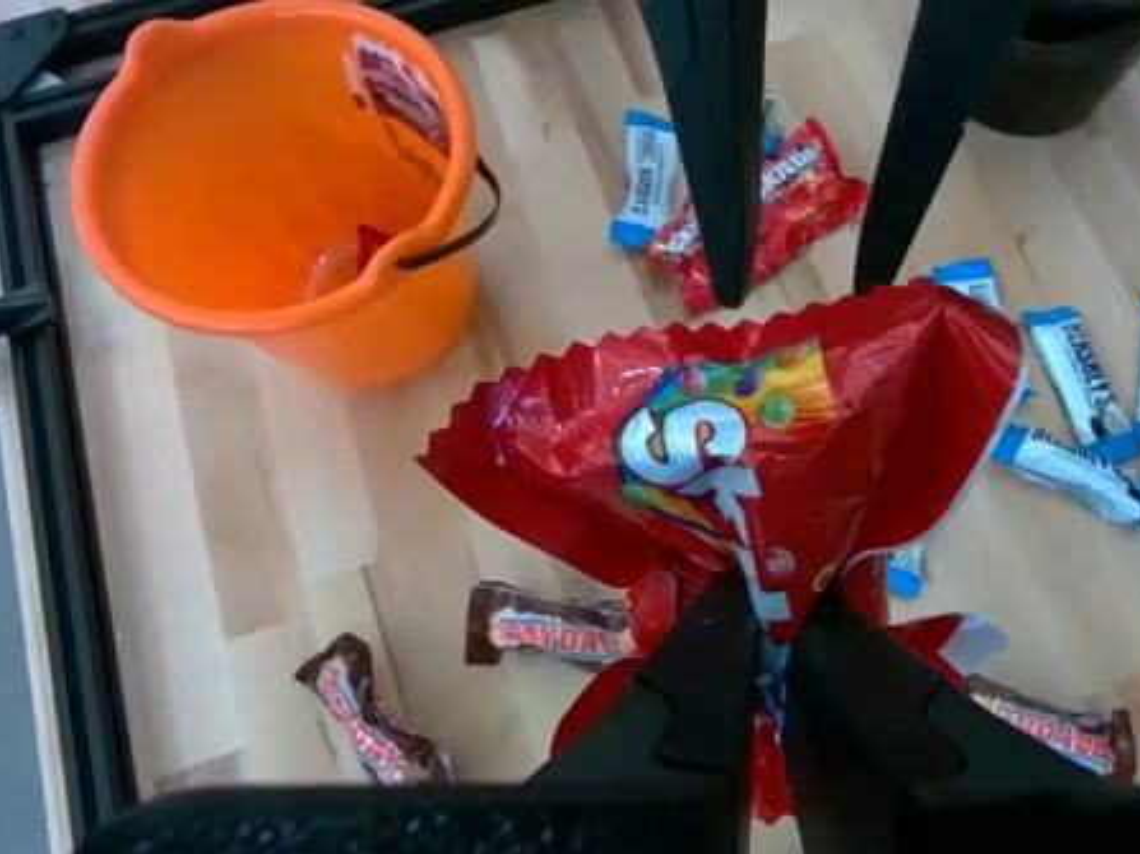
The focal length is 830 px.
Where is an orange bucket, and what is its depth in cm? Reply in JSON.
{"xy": [279, 179], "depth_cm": 44.0}
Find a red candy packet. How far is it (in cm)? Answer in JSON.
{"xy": [735, 434], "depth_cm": 8.7}
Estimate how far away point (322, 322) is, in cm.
32.9
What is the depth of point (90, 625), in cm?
40.3
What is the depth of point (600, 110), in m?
0.52
